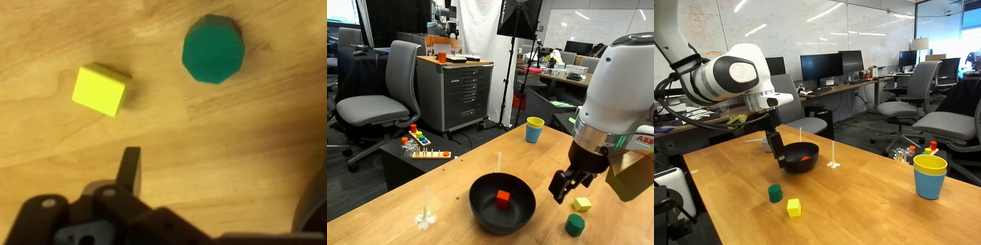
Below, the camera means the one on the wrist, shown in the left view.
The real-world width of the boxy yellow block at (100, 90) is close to 1.4 inches.
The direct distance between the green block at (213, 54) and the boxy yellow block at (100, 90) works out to 3.4 inches.
